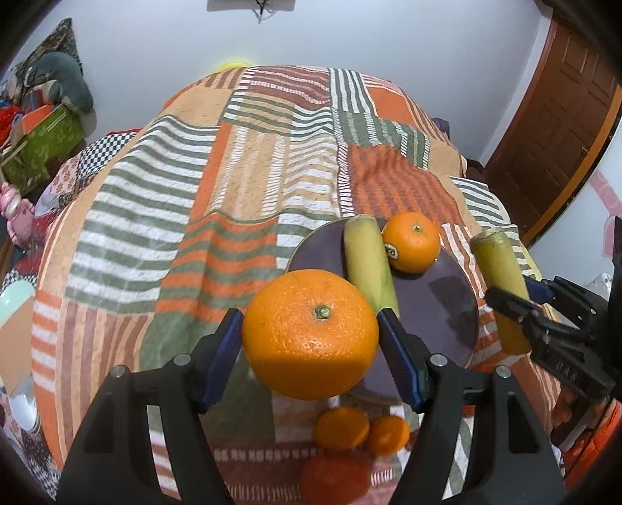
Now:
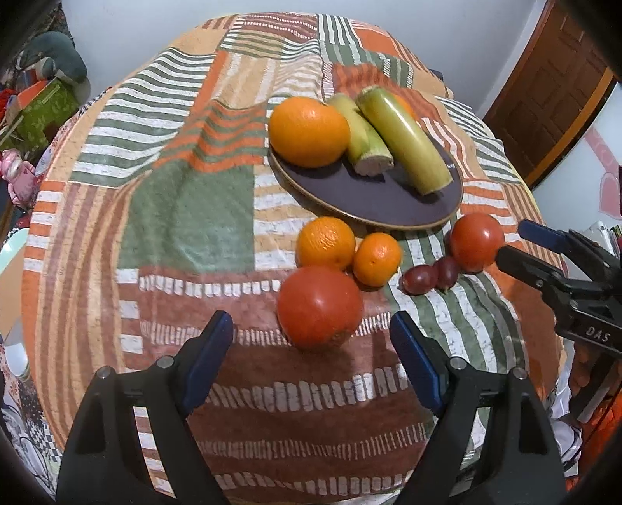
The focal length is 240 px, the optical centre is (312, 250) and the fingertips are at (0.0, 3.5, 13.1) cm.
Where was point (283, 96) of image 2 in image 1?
[295, 212]
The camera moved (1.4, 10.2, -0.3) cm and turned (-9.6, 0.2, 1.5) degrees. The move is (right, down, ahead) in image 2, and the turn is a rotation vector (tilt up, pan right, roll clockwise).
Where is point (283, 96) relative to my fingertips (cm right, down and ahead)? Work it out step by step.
Same point in image 1: (295, 212)
Lens distortion: too large to triangulate
Depth by eye ≈ 24.1 cm
Right of the camera ≈ -3.4 cm
Down from the camera ≈ -18.4 cm
From the fingertips = (right, down, depth) − fingertips = (-3.4, -18.4, 24.1) − (0.0, 3.5, 13.1) = (-3.4, -21.9, 11.0) cm
Between the fingers? no
